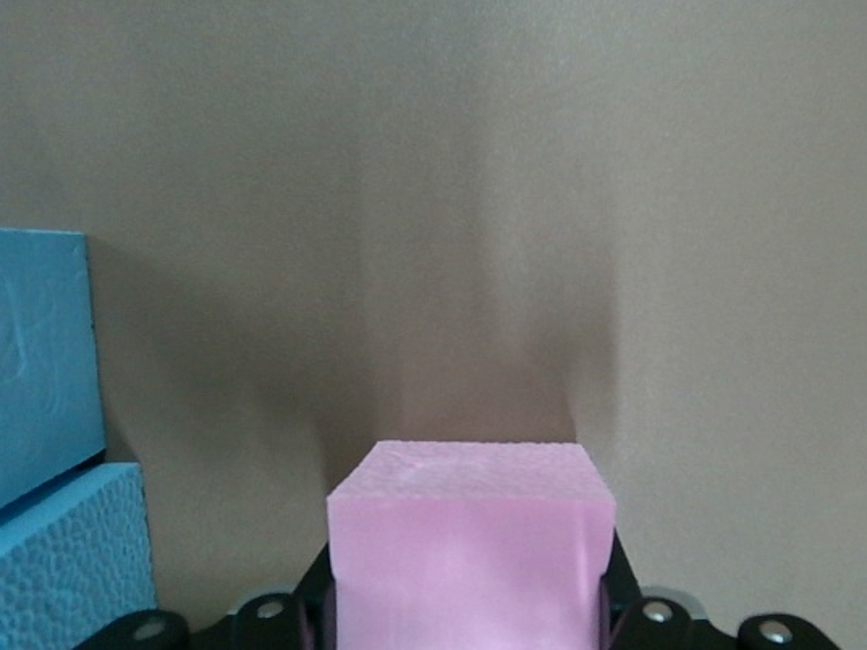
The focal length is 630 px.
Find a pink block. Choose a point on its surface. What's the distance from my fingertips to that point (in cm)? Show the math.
Where the fingertips would meet: at (476, 575), depth ≈ 16.4 cm
Pink block: at (469, 545), depth ≈ 12.7 cm
Ahead = object depth - fingertip depth = 12.7 - 16.4 = -3.7 cm
Right of the fingertips ≈ 0.1 cm
Down from the fingertips ≈ -2.0 cm
Total distance = √(ahead² + right² + down²) = √((-3.7)² + 0.1² + (-2.0)²) = 4.2 cm
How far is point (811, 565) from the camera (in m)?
0.200
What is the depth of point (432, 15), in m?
0.165
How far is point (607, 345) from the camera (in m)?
0.182
